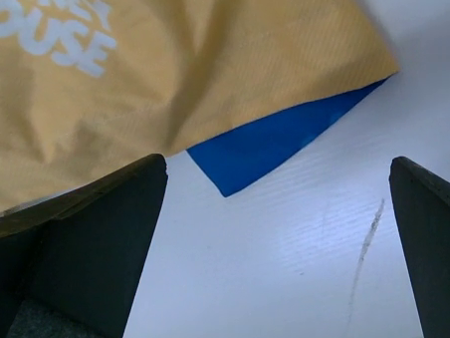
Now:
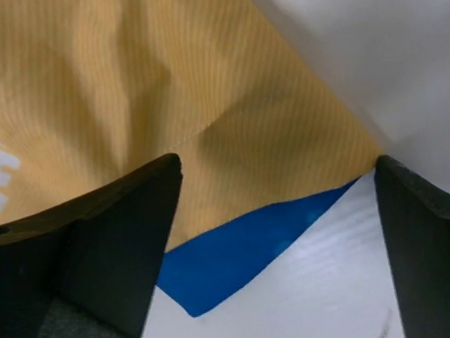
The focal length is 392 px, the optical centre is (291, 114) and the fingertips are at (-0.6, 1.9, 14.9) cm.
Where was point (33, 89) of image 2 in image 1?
out of view
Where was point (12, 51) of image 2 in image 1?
out of view
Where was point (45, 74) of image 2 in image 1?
out of view
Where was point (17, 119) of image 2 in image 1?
[133, 1]
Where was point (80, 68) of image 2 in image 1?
out of view
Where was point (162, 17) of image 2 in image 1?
out of view
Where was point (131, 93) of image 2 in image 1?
out of view
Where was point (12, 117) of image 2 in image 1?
out of view
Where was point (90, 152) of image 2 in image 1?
[178, 36]
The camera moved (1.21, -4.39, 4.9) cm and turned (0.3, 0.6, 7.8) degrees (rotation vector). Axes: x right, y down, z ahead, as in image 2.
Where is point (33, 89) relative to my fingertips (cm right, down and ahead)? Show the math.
In image 1: out of view, so can't triangulate
Depth by eye ~ 13.5 cm
Right of the camera = (x - centre x) * depth / focal length = (33 - 291) * 13.5 / 392 = -8.9 cm
Down from the camera = (y - centre y) * depth / focal length = (89 - 114) * 13.5 / 392 = -0.9 cm
From the fingertips = (right, down, depth) - fingertips = (-8.9, -0.9, 13.5) - (-0.6, 1.9, 14.9) = (-8.3, -2.8, -1.4) cm
Is that point where the fingertips would close? no
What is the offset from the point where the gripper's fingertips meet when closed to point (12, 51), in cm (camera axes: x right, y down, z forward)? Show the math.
In image 1: out of view, so can't triangulate
Depth by eye ~ 13.2 cm
Right of the camera = (x - centre x) * depth / focal length = (12 - 291) * 13.2 / 392 = -9.4 cm
Down from the camera = (y - centre y) * depth / focal length = (51 - 114) * 13.2 / 392 = -2.1 cm
From the fingertips = (right, down, depth) - fingertips = (-9.4, -2.1, 13.2) - (-0.6, 1.9, 14.9) = (-8.8, -4.0, -1.7) cm
Is that point where the fingertips would close? no
